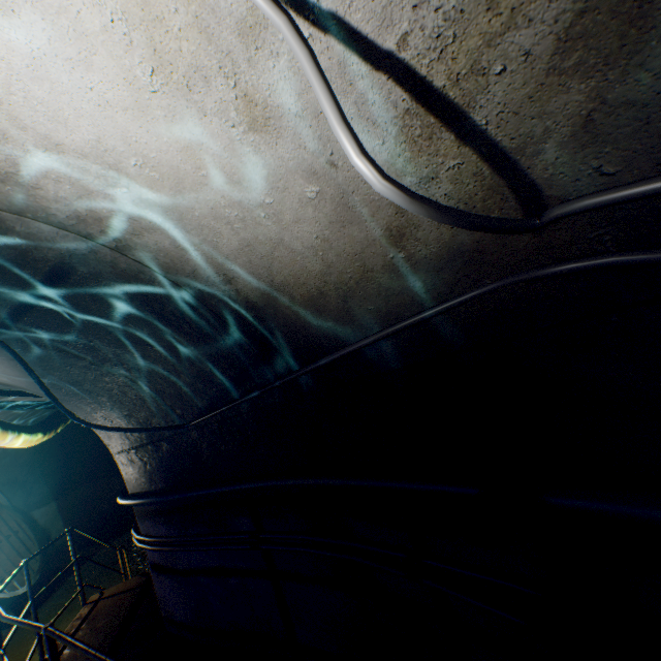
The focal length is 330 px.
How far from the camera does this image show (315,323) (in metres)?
1.97

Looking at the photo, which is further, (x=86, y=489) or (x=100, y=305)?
(x=86, y=489)

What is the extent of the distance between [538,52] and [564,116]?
0.16 meters

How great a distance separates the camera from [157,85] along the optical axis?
3.99 feet

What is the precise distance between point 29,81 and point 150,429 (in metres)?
2.84

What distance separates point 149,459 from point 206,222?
126 inches

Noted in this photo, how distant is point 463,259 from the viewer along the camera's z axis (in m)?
1.23

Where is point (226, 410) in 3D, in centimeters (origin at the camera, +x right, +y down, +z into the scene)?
(-95, 73, 302)

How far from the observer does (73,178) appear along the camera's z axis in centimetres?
165

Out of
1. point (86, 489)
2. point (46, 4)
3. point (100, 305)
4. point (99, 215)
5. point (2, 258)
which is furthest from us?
point (86, 489)

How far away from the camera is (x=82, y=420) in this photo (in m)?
3.09

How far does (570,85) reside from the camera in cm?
78

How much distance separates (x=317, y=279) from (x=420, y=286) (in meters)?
0.56

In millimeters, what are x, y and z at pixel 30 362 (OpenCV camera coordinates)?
(-3103, 326, 3418)

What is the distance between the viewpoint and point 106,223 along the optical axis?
1.93 metres

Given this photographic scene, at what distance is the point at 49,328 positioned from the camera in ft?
9.80

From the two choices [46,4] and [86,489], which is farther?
[86,489]

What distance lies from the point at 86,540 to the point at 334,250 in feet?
48.2

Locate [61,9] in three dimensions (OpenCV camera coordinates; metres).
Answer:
(-0.85, -1.01, 1.04)

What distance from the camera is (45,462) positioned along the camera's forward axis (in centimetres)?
1034

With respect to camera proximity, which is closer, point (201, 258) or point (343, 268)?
point (343, 268)

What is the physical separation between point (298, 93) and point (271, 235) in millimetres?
679

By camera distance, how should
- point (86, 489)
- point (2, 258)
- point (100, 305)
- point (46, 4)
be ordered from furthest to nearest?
point (86, 489) → point (100, 305) → point (2, 258) → point (46, 4)
